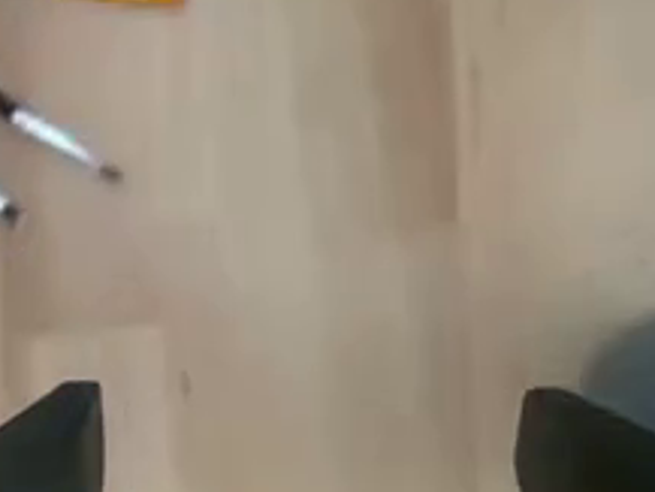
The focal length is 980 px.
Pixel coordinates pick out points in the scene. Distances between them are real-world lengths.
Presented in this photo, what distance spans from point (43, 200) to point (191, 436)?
83 mm

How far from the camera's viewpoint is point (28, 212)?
28.7 cm

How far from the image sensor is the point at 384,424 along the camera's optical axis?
29.5 centimetres

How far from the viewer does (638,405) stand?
0.24m

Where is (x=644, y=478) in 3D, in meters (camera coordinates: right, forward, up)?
(0.026, 0.083, -0.019)

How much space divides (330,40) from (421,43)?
0.090ft

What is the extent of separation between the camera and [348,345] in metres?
0.29

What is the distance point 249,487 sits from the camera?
28.9 cm

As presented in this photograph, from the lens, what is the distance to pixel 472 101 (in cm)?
30.5

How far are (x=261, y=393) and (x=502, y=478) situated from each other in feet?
0.25

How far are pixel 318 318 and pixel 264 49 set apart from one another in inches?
3.25

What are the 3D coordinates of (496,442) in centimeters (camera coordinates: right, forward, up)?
(5.0, 29.8, -6.0)

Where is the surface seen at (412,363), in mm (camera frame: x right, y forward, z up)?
(25, 297, -36)

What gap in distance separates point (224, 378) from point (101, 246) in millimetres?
54

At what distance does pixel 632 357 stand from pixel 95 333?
5.95 inches

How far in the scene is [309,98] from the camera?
0.30 metres

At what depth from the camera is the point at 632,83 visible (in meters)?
0.31

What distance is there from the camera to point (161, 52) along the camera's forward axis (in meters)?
0.30
